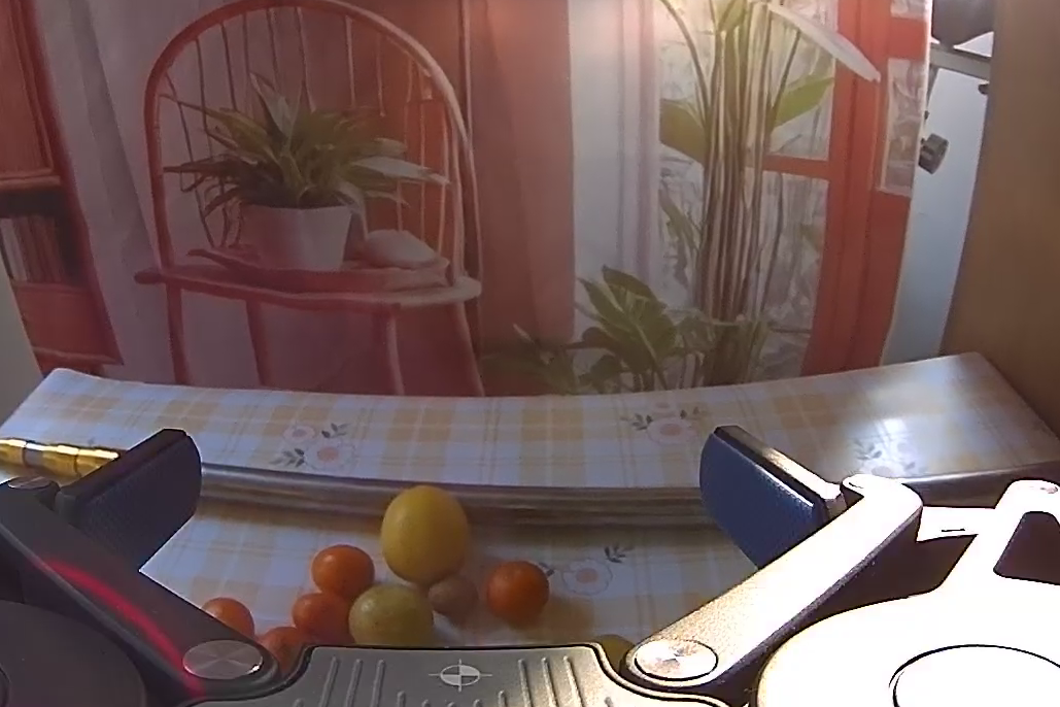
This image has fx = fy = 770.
**Question:** Would the yellow checked floral cloth at <947, 414> be cut away before the middle if you cropped the photo bit by bit from its right side?
**Answer:** Yes

**Question:** Splitting the image down the middle and listing items per half, on which half's list, right or left, does the yellow checked floral cloth at <947, 414> not appear?
**Answer:** Left

